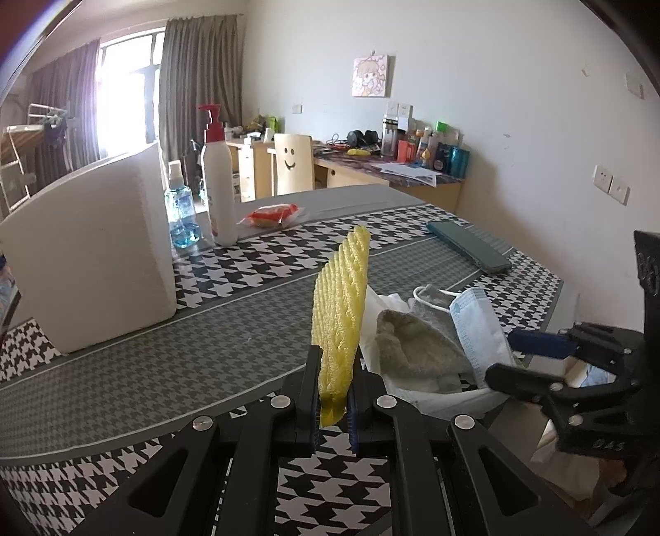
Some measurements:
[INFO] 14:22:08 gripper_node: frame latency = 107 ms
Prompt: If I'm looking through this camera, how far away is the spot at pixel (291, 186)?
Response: It's roughly 47.5 inches from the lens.

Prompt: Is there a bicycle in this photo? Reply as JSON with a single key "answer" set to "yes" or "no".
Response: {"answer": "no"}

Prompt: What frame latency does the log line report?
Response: The log line reports a frame latency of 107 ms.

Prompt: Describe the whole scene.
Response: The view looks across a table with a black, white and grey patterned covering in a bright room with curtains and a window. Black gripper jaws hold a yellow, ridged item over the table, near some cloths, a face mask, bottles and a large white object. A wooden desk crowded with assorted items stands against the pale wall behind.

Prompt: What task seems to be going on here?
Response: The gripper seems to be picking up or moving a yellow, ridged item at a cluttered table.

